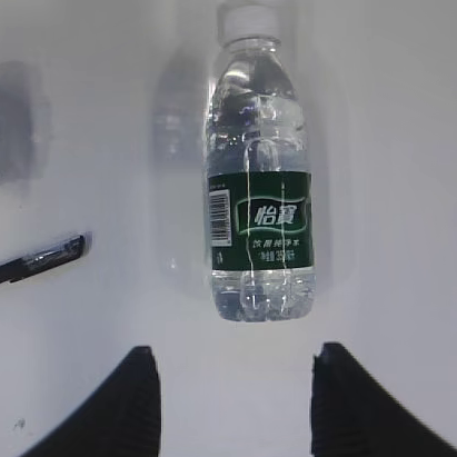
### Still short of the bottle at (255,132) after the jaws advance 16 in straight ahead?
no

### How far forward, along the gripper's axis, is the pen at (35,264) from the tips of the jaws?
8.1 in

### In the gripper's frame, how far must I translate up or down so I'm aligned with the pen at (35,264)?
down: 3.0 in

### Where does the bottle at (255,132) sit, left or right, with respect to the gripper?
right

